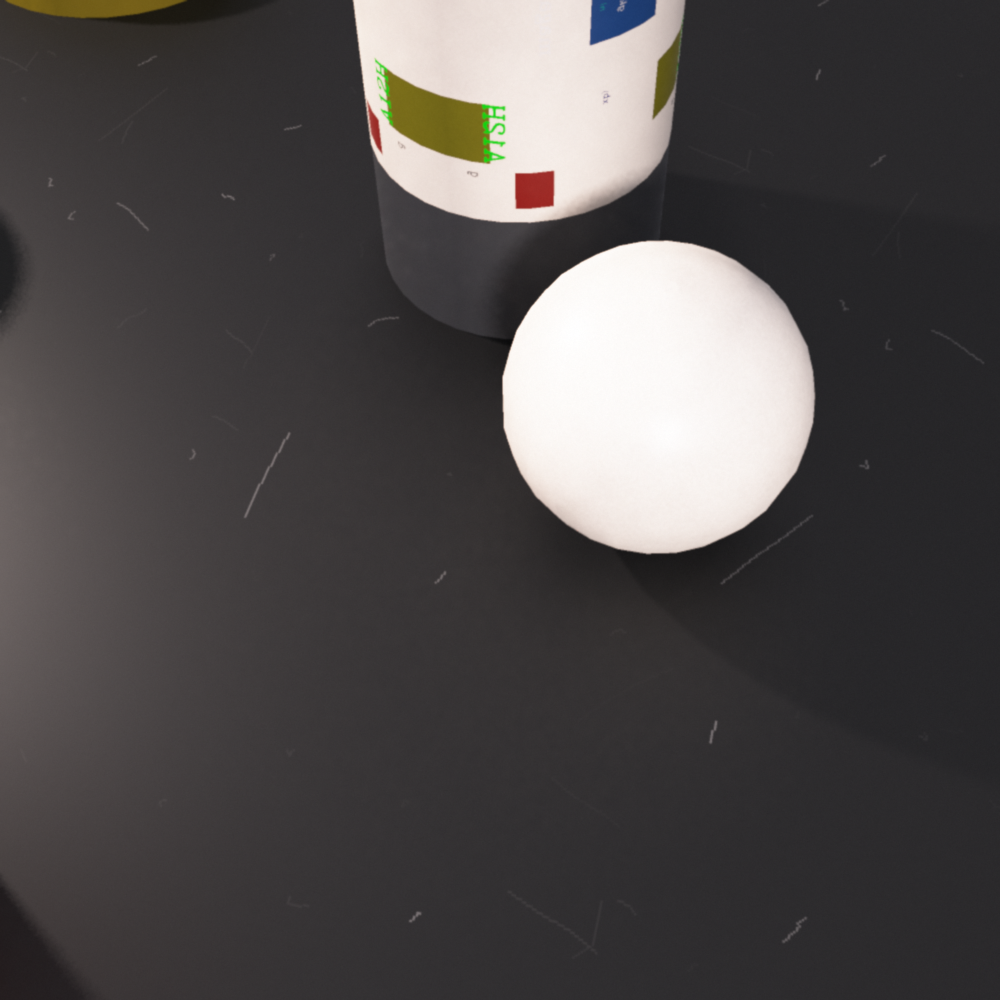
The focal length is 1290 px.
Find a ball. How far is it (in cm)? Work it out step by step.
Pixel: (658, 397)
Opposite edges: (518, 467), (797, 327)
Size in the image = sqrt((797 - 518)^2 + (467 - 327)^2) = 312 px
Actual size ≈ 6.4 cm
Depth = focal length * actual size / size in the image = 1290 * 6.4 / 312 = 26.5 cm
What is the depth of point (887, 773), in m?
0.262
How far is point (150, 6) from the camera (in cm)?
42.4
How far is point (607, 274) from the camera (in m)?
0.258
